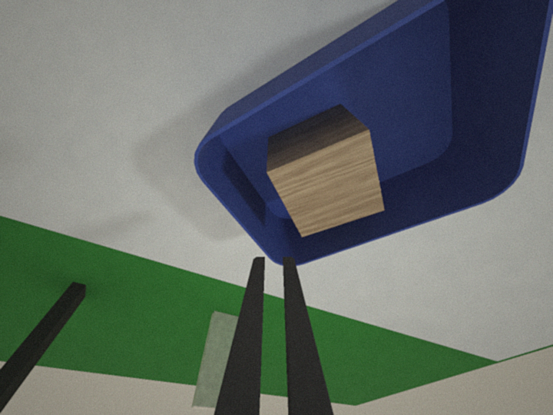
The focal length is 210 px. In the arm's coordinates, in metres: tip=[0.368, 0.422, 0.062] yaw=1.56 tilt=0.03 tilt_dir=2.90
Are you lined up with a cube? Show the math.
Cube: at (325, 170)
Where the gripper would land: (273, 169)
Offset right in the picture ≈ 0.031 m
Offset up in the picture ≈ 0.031 m
Picture right, in the arm's axes = (cos(yaw), sin(yaw)) = (cos(1.56), sin(1.56)) = (0.011, 1.000)
Picture up, in the arm's axes = (-sin(yaw), cos(yaw)) = (-1.000, 0.011)
Move = offset right * picture right + offset up * picture up = 0.031 * (0.011, 1.000) + 0.031 * (-1.000, 0.011) = (-0.031, 0.031) m
Target = tip + move = (0.368, 0.422) + (-0.031, 0.031) = (0.337, 0.453) m
Length of the move = sqrt((-0.031)^2 + 0.031^2) = 0.044 m
Lined up (within 0.02 m)? 0.044 >= 0.02, so no
